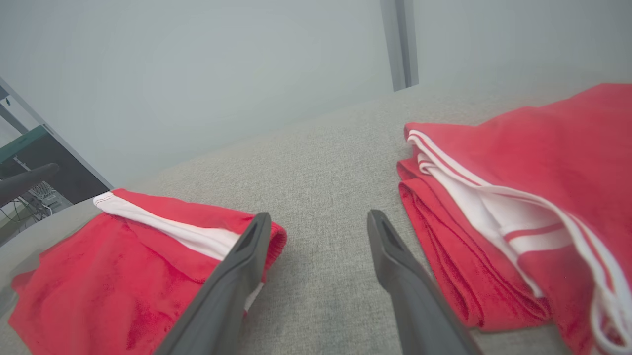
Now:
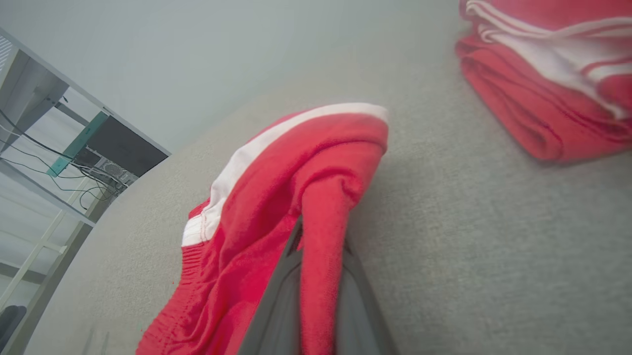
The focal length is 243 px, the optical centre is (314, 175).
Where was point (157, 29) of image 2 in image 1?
[125, 62]
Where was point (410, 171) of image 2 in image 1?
[336, 301]
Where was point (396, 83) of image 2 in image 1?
[341, 186]
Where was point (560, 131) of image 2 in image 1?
[481, 296]
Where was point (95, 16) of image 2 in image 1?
[61, 35]
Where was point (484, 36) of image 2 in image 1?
[421, 167]
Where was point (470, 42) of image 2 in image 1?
[409, 167]
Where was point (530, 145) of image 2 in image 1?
[453, 302]
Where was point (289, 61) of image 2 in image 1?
[257, 118]
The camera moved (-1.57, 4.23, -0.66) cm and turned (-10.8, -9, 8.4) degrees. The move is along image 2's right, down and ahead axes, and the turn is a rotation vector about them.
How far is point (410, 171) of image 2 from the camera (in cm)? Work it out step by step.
Same point in image 1: (336, 301)
Lens distortion: small
With the camera's turn undone = (336, 301) rotated by (10.8, 9, -8.4) degrees = (387, 244)
Disparity in y = 244 - 171 = 73 px
Pixels from centre = 244 - 175 = 69 px
Depth = (focal length * move down - pixels from centre * move ahead) / disparity = (243 * 4.23 - 69 * (-0.66)) / 73 = (1027.89 - (-45.54)) / 73 = 1073.43 / 73 = 14.7 cm
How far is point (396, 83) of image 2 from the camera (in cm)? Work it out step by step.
Same point in image 1: (341, 186)
Lens distortion: small
With the camera's turn undone = (341, 186) rotated by (10.8, 9, -8.4) degrees = (379, 132)
Disparity in y = 132 - 83 = 49 px
Pixels from centre = 132 - 175 = -43 px
Depth = (focal length * move down - pixels from centre * move ahead) / disparity = (243 * 4.23 - (-43) * (-0.66)) / 49 = (1027.89 - 28.38) / 49 = 999.51 / 49 = 20.4 cm
